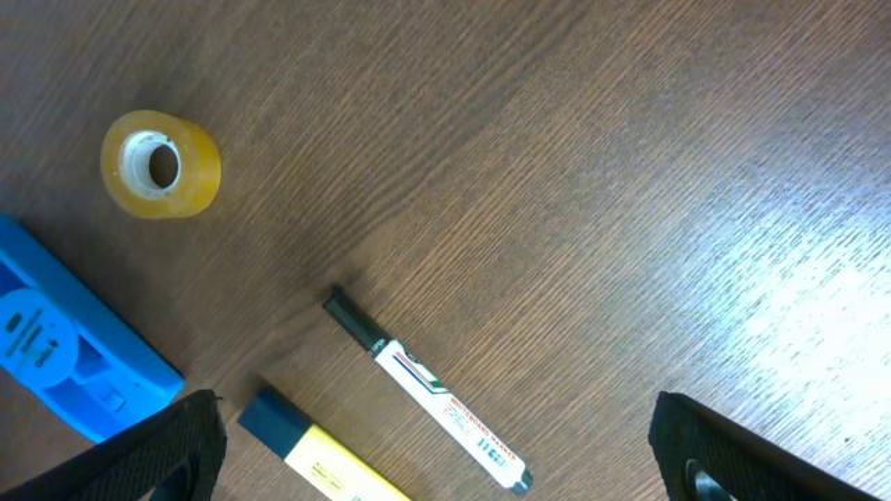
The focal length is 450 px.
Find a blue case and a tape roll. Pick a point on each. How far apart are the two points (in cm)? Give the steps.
Blue case: pixel (75, 355), depth ≈ 23.5 cm
Tape roll: pixel (146, 131), depth ≈ 22.7 cm
Difference across the image ≈ 12.3 cm
Depth difference = 23.5 − 22.7 = 0.8 cm
Straight-line distance = √(difference across the image² + depth difference²) = √(12.3² + 0.8²) = 12.3 cm
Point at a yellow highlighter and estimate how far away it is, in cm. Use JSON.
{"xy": [273, 419], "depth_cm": 23.4}
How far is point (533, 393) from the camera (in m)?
0.232
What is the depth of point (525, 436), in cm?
23.4
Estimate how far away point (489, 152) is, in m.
0.224
